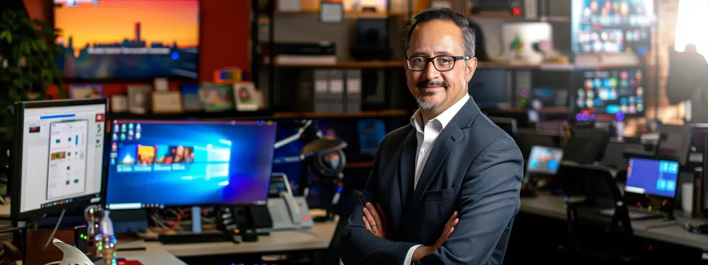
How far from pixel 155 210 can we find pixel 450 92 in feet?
6.24

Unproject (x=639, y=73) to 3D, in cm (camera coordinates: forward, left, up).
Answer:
(796, -282, 58)

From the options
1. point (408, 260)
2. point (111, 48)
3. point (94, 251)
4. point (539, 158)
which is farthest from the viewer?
point (111, 48)

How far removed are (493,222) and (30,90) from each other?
3.11 m

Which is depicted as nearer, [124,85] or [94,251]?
[94,251]

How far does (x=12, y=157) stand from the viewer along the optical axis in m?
2.55

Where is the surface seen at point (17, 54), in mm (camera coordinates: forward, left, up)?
(4113, 1720, 396)

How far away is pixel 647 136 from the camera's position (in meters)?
6.83

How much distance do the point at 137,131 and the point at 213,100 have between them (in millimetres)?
3047

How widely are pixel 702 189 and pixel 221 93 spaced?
361 cm

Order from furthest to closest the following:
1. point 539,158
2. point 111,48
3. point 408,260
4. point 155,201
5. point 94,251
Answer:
point 111,48 → point 539,158 → point 155,201 → point 94,251 → point 408,260

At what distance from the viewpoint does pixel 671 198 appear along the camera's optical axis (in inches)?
171

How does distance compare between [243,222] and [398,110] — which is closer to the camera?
[243,222]

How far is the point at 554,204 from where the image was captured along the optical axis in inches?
197

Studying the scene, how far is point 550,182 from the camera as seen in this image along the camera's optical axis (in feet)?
17.8

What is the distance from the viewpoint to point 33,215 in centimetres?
262

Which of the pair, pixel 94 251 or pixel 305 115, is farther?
pixel 305 115

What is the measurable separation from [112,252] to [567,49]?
19.5ft

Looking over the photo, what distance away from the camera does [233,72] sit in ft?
21.8

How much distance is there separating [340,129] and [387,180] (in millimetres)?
4556

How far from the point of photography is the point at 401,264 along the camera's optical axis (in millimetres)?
2020

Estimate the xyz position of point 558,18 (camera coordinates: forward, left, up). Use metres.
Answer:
(7.52, -1.91, 1.06)

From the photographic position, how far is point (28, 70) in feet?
13.9
